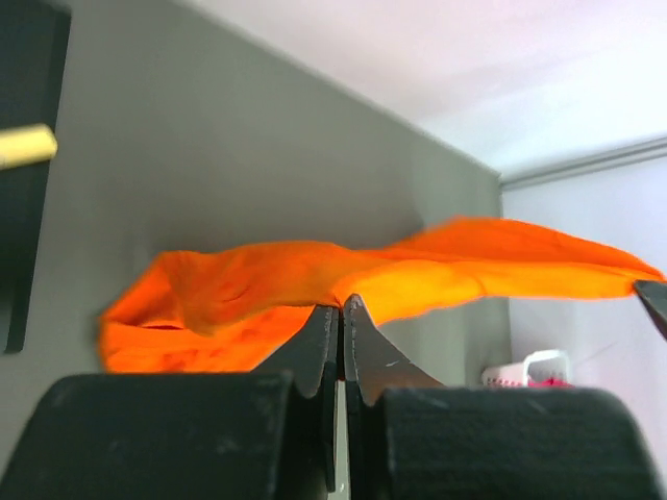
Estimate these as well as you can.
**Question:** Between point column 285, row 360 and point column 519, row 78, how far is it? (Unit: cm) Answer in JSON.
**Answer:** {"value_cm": 66.9}

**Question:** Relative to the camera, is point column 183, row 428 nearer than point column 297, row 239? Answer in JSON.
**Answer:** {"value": true}

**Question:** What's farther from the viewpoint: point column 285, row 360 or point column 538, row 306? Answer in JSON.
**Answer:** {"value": "point column 538, row 306"}

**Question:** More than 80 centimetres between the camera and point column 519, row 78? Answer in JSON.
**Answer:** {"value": false}

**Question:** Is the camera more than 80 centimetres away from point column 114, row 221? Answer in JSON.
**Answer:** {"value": false}

